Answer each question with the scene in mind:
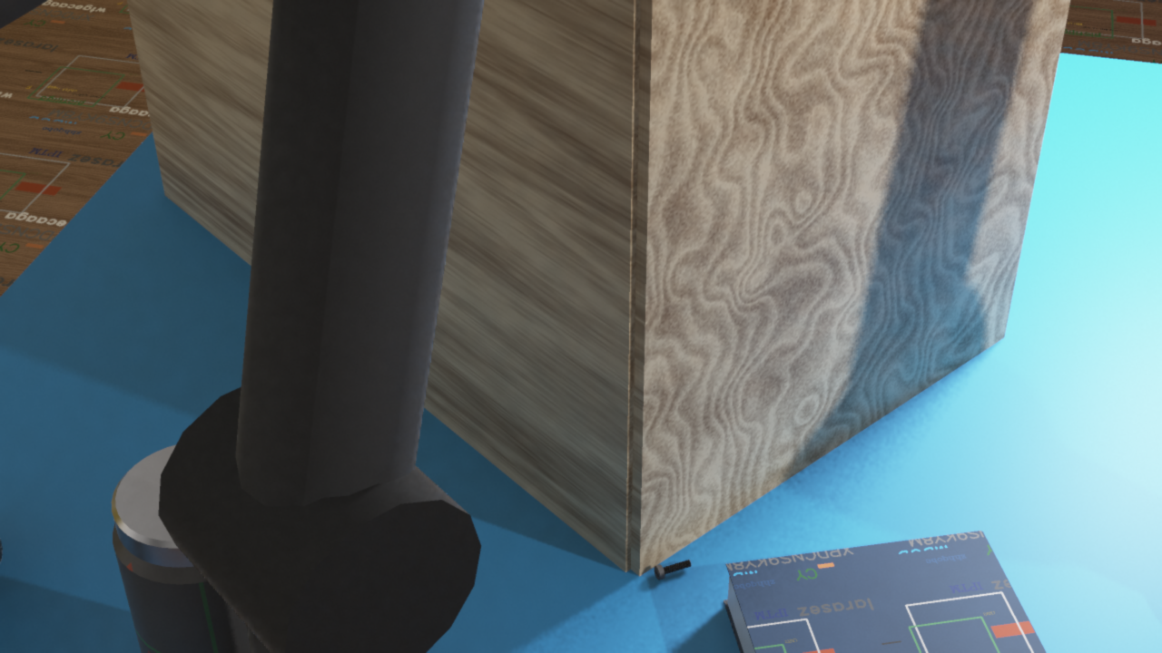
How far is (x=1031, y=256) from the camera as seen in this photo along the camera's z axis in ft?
3.421

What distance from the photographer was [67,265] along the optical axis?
104.2cm

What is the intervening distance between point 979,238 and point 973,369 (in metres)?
0.094

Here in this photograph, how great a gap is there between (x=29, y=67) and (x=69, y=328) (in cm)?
223.4

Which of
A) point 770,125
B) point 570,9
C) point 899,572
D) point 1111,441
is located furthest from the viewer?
point 1111,441

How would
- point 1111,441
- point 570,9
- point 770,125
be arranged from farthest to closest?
1. point 1111,441
2. point 770,125
3. point 570,9

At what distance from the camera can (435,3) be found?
1.497ft

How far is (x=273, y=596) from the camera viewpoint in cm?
52.6

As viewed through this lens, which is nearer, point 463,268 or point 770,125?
point 770,125

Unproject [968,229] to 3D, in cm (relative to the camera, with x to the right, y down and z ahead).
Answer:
(21.3, -5.4, 88.0)

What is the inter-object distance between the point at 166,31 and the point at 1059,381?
0.580 metres

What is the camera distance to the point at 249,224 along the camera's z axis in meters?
1.014

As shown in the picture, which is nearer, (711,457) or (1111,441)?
(711,457)

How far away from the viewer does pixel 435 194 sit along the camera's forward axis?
19.42 inches

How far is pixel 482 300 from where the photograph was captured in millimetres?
820

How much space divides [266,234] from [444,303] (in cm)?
35.6

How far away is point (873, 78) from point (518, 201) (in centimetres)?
17.6

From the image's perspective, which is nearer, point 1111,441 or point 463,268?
point 463,268

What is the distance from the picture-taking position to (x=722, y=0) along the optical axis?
25.65 inches

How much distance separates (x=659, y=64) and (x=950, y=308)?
33.4 centimetres

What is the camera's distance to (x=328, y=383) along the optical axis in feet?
1.675

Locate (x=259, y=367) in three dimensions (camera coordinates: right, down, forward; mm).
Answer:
(-105, 13, 521)

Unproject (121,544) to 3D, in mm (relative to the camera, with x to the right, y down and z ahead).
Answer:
(-192, 91, 669)
